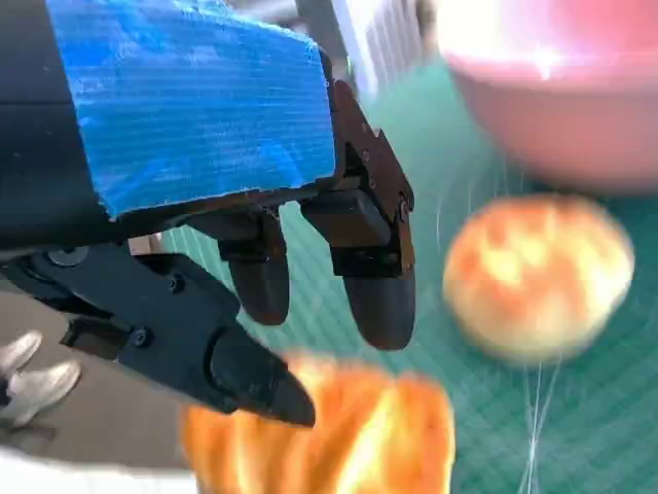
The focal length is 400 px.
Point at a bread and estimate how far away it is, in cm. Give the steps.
Position in the image: (538, 273)
Endpoints: (466, 224), (604, 322)
Size in pixels = √((604 - 466)² + (322 - 224)²) = 169 px
True size ≈ 7.2 cm
Depth = focal length × true size / size in pixels = 400 × 7.2 / 169 = 17.0 cm
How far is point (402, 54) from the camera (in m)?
2.019
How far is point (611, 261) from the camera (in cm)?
16.5
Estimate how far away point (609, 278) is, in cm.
16.2
